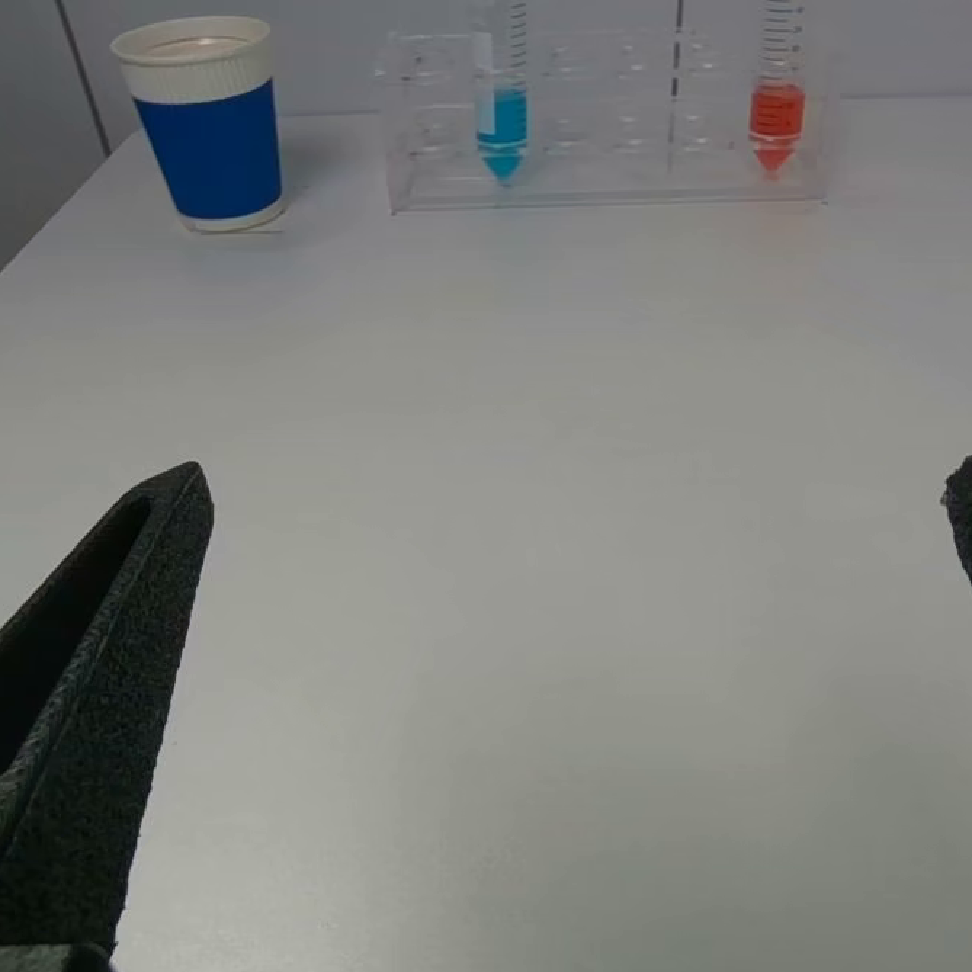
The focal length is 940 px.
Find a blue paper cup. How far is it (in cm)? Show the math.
Pixel: (193, 60)
Edges: (146, 130), (275, 119)
Size in pixels = sqrt((275 - 146)^2 + (130 - 119)^2) = 129 px
True size ≈ 6.5 cm
Distance from the camera = focal length * true size / size in pixels = 940 * 6.5 / 129 = 47.4 cm
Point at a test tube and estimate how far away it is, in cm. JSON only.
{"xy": [780, 99], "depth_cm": 49.5}
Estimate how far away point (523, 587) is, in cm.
30.5
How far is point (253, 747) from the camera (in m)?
0.26
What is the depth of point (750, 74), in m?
0.61
